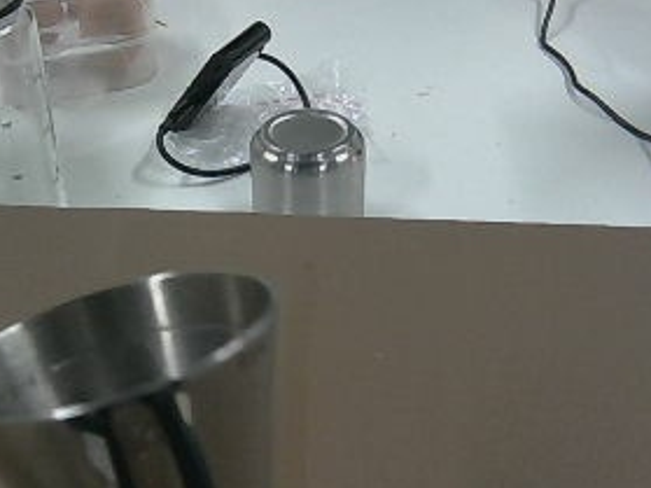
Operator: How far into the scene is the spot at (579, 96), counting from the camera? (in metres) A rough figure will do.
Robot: 0.67
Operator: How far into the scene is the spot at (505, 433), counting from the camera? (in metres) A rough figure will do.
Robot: 0.29
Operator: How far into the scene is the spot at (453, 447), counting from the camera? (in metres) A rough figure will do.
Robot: 0.29
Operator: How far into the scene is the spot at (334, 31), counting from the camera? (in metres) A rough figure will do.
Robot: 0.75
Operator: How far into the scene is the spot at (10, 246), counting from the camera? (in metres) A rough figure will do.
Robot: 0.37
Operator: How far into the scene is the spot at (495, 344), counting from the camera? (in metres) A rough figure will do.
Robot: 0.32
